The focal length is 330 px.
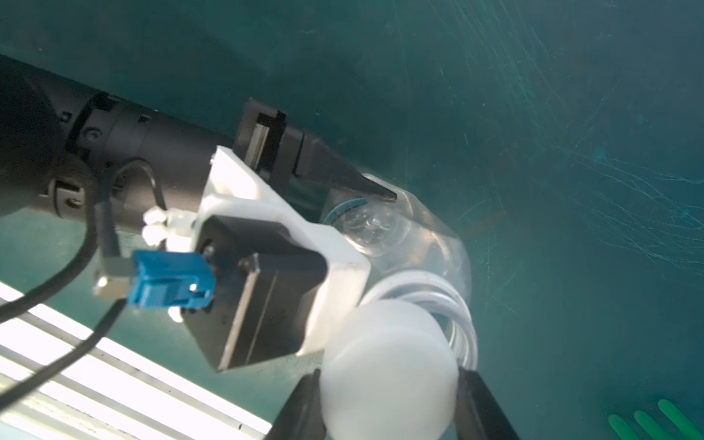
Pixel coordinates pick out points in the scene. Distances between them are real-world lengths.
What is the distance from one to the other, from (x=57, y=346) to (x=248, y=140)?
229 millimetres

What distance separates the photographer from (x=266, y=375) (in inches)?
10.92

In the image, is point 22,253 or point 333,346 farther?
point 22,253

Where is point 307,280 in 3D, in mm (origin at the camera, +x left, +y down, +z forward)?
(13, 17, 101)

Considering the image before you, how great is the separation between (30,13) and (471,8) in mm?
295

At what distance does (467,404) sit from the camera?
8.1cm

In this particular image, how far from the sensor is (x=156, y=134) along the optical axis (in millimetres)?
148

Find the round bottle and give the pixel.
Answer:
(420, 237)

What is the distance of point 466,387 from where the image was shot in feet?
0.280

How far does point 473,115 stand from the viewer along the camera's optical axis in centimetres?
25.0

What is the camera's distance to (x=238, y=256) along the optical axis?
0.093 m

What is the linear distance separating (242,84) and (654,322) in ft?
1.380

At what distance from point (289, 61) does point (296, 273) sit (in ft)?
0.604

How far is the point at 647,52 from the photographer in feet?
0.822

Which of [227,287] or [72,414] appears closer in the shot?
[227,287]

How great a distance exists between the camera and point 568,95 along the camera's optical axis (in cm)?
25.3

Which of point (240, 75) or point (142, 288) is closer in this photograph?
point (142, 288)

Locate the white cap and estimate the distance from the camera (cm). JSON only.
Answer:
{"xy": [387, 404], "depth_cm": 8.9}

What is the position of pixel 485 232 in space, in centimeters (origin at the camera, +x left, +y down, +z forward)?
(-11.4, 1.0, 26.9)
